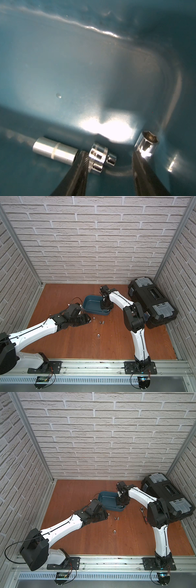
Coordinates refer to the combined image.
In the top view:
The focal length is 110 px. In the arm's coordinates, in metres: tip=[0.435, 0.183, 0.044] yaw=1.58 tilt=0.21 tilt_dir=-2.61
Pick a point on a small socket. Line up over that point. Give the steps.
Small socket: pixel (100, 157)
Where the gripper would land: (115, 139)
Offset right in the image ≈ -0.015 m
Offset up in the image ≈ -0.014 m
Image right, in the arm's axes = (cos(yaw), sin(yaw)) = (cos(1.58), sin(1.58)) = (-0.009, 1.000)
Image up, in the arm's axes = (-sin(yaw), cos(yaw)) = (-1.000, -0.009)
Move = offset right × image right + offset up × image up = -0.015 × (-0.009, 1.000) + (-0.014) × (-1.000, -0.009) = (0.014, -0.015) m
New position = tip + move = (0.435, 0.183) + (0.014, -0.015) = (0.449, 0.168) m
Distance to move = √(0.014² + (-0.015)²) = 0.021 m
Lined up before moving (within 0.02 m)? 0.021 ≥ 0.02, so no
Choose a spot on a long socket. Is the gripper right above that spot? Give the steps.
Long socket: pixel (55, 153)
Where the gripper would land: (115, 139)
Offset right in the image ≈ -0.065 m
Offset up in the image ≈ -0.015 m
Image right, in the arm's axes = (cos(yaw), sin(yaw)) = (cos(1.58), sin(1.58)) = (-0.009, 1.000)
Image up, in the arm's axes = (-sin(yaw), cos(yaw)) = (-1.000, -0.009)
Move = offset right × image right + offset up × image up = -0.065 × (-0.009, 1.000) + (-0.015) × (-1.000, -0.009) = (0.016, -0.065) m
New position = tip + move = (0.435, 0.183) + (0.016, -0.065) = (0.451, 0.118) m
Distance to move = √(0.016² + (-0.065)²) = 0.067 m
Lined up (within 0.02 m)? 0.067 ≥ 0.02, so no
